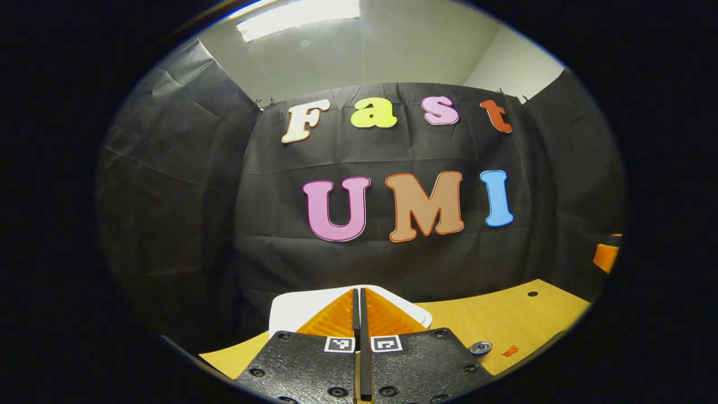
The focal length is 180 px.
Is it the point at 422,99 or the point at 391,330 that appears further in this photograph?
the point at 422,99

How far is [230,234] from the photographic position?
2.295 feet

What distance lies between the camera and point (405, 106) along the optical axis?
0.739 metres

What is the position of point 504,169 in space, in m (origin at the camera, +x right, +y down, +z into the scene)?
(0.673, -0.180, 0.605)

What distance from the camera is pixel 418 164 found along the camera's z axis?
68.2 cm

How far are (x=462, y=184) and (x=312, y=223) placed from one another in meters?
0.652

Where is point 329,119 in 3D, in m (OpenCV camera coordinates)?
(-0.150, -0.487, 0.798)

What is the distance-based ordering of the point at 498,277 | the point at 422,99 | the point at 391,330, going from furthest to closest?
the point at 422,99
the point at 498,277
the point at 391,330

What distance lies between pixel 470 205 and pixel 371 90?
829 mm

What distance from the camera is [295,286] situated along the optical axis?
718mm

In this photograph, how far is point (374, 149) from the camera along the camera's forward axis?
725mm

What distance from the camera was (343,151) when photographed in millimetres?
747

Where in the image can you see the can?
[481,348]

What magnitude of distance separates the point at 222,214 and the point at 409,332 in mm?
872

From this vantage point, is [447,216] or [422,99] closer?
[447,216]

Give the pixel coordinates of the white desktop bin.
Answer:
[291, 310]

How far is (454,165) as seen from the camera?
0.655 m

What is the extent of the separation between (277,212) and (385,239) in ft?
1.645

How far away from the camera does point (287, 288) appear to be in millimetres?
724
